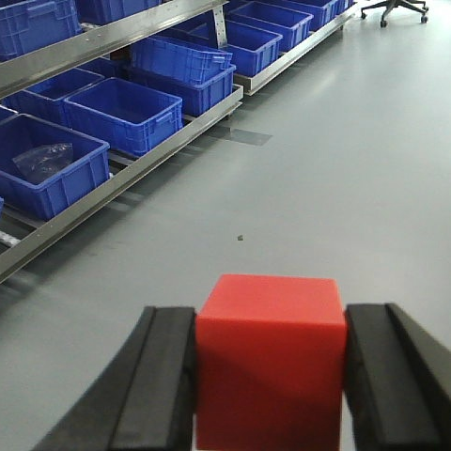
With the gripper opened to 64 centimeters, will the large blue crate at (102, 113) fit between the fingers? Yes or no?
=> yes
